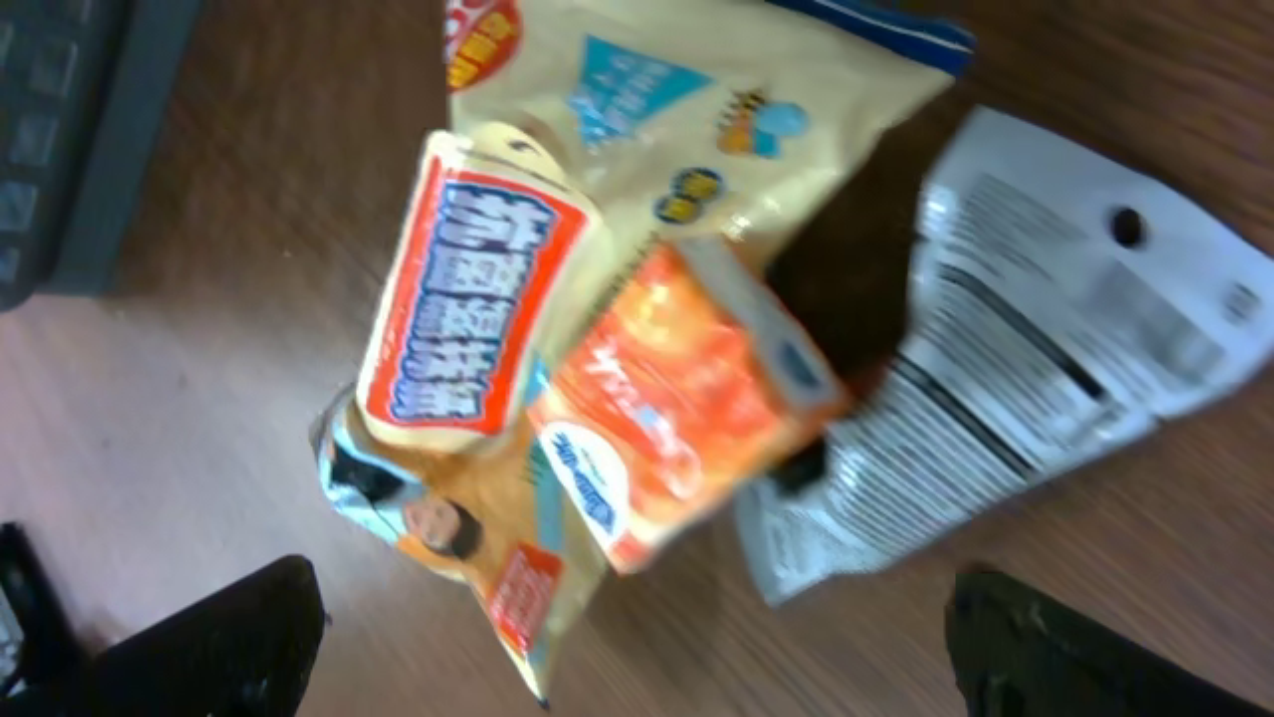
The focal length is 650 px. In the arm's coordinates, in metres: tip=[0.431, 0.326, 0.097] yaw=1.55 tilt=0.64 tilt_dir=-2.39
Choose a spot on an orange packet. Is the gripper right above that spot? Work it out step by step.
Orange packet: pixel (691, 395)
Going straight down, the gripper lands at: (767, 504)
Error right in the image ≈ -0.010 m
Error up in the image ≈ 0.027 m
Image right, in the arm's axes = (cos(yaw), sin(yaw)) = (cos(1.55), sin(1.55)) = (0.021, 1.000)
Image up, in the arm's axes = (-sin(yaw), cos(yaw)) = (-1.000, 0.021)
Move = error right * image right + error up * image up = -0.010 * (0.021, 1.000) + 0.027 * (-1.000, 0.021) = (-0.027, -0.009) m
Goal = tip + move = (0.431, 0.326) + (-0.027, -0.009) = (0.404, 0.317) m
Length of the move = sqrt((-0.027)^2 + (-0.009)^2) = 0.028 m
Lined up (within 0.02 m)? 0.028 >= 0.02, so no
